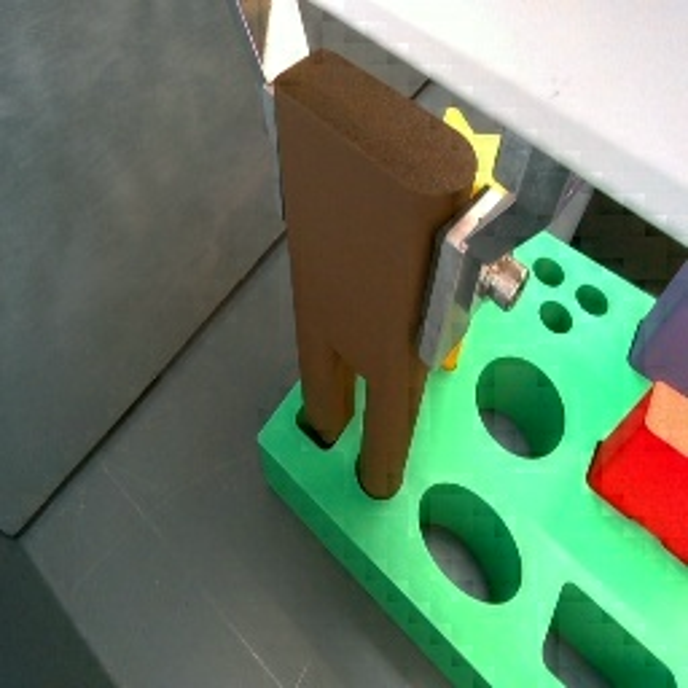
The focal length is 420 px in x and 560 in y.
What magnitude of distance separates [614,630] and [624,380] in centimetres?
11.3

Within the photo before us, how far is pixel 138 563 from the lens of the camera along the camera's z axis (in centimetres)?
25.5

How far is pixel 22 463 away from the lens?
258 mm

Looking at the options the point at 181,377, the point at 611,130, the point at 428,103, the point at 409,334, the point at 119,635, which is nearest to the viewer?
the point at 611,130

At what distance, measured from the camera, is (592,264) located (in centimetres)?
30.2

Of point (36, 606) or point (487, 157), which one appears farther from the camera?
point (36, 606)

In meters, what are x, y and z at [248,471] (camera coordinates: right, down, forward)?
(-0.059, 0.063, 0.282)

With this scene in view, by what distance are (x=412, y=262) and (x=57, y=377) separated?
252 mm

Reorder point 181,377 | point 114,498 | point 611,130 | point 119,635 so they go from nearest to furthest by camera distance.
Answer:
point 611,130, point 119,635, point 114,498, point 181,377

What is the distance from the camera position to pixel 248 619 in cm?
24.2

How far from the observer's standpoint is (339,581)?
251mm

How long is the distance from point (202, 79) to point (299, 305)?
0.22 metres

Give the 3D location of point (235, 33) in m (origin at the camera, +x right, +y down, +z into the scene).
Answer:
(-0.084, -0.196, 0.348)

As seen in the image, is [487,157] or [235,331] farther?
[235,331]

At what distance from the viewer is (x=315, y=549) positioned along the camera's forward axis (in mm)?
260

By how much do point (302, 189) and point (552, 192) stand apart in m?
0.08

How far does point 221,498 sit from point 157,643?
0.07 meters

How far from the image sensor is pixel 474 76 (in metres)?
0.07

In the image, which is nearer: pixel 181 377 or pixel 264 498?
pixel 264 498

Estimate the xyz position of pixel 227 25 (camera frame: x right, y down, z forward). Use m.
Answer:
(-0.090, -0.199, 0.344)

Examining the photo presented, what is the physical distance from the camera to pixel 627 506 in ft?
0.71

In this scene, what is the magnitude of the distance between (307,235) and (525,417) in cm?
20.5

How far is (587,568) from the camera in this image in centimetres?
20.7
